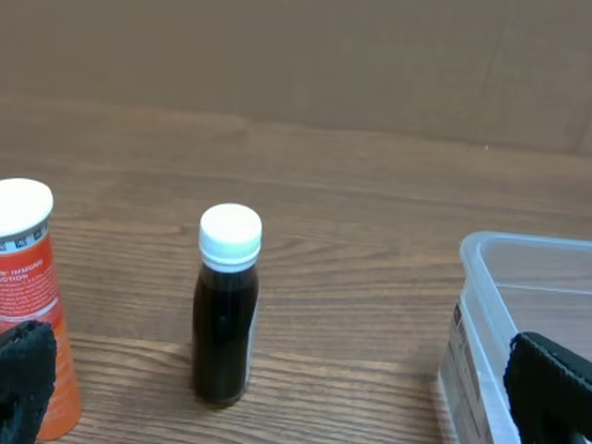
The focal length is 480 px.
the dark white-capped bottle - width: 1.2 inches
